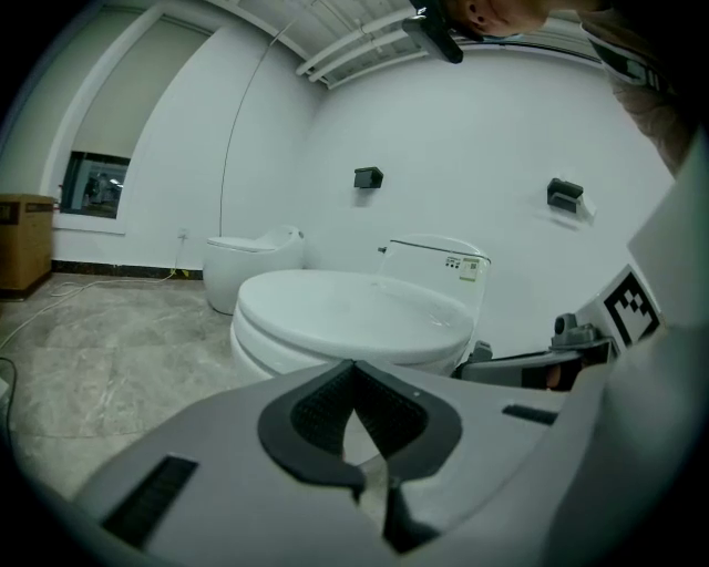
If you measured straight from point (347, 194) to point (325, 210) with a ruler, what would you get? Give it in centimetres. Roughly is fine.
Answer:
About 24 centimetres.
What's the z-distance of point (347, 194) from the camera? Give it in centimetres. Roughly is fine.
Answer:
About 119 centimetres.
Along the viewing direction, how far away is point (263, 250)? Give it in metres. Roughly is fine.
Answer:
About 0.90 metres.
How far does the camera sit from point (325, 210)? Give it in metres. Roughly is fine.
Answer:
About 1.32 metres.
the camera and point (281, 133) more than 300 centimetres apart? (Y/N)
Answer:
N.
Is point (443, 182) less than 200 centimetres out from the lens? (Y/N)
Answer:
Y.
